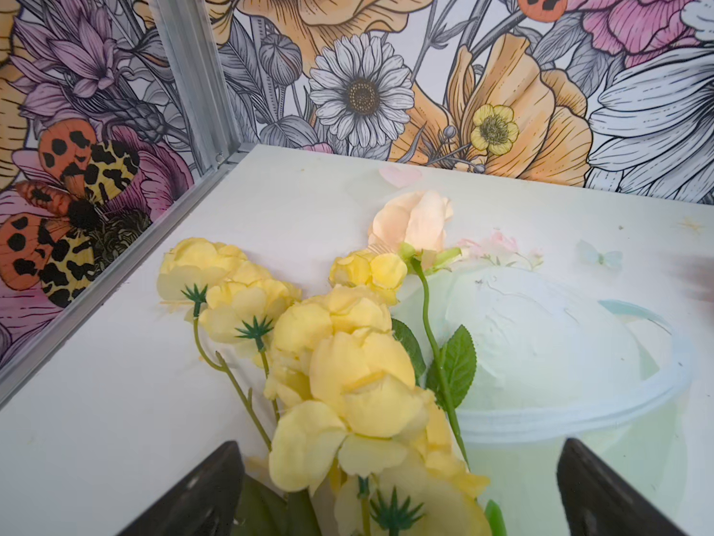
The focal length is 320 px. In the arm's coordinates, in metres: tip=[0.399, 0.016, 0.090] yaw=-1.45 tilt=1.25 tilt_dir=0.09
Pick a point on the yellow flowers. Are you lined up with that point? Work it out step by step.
Yellow flowers: at (352, 378)
Going straight down, the gripper lands at: (399, 486)
Gap right in the picture ≈ -0.018 m
Gap up in the picture ≈ 0.021 m
Picture right, in the arm's axes = (cos(yaw), sin(yaw)) = (cos(-1.45), sin(-1.45)) = (0.121, -0.993)
Picture up, in the arm's axes = (-sin(yaw), cos(yaw)) = (0.993, 0.121)
Move = gap right × picture right + gap up × picture up = -0.018 × (0.121, -0.993) + 0.021 × (0.993, 0.121) = (0.019, 0.020) m
Goal = tip + move = (0.399, 0.016) + (0.019, 0.020) = (0.418, 0.036) m
Length of the move = √(0.019² + 0.020²) = 0.028 m
Lined up (within 0.02 m)? 0.028 ≥ 0.02, so no
